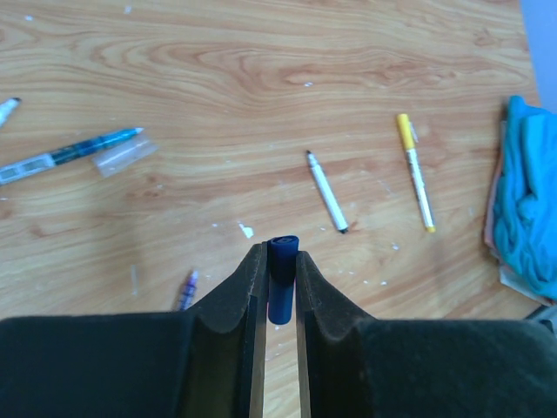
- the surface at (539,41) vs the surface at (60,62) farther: The surface at (539,41)
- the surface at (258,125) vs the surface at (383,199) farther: The surface at (383,199)
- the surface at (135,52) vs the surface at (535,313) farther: The surface at (535,313)
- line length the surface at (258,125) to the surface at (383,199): 16 cm
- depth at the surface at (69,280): 22 cm
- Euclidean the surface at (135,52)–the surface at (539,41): 73 cm
